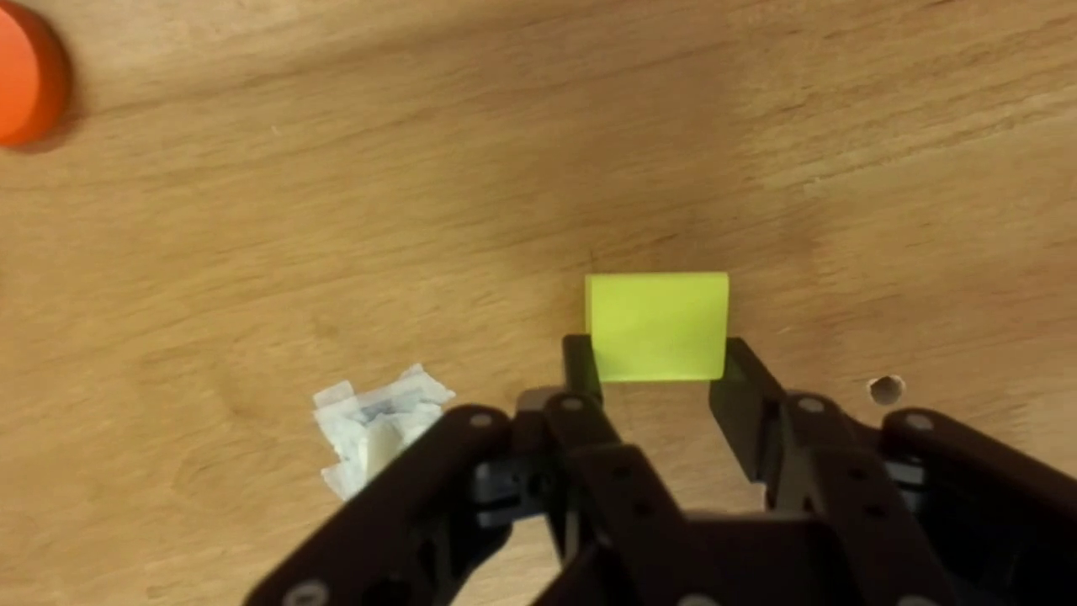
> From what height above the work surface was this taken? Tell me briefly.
The camera is 17.9 cm above the work surface.
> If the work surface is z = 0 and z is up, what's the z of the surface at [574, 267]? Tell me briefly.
The surface at [574, 267] is 0.0 cm above the work surface.
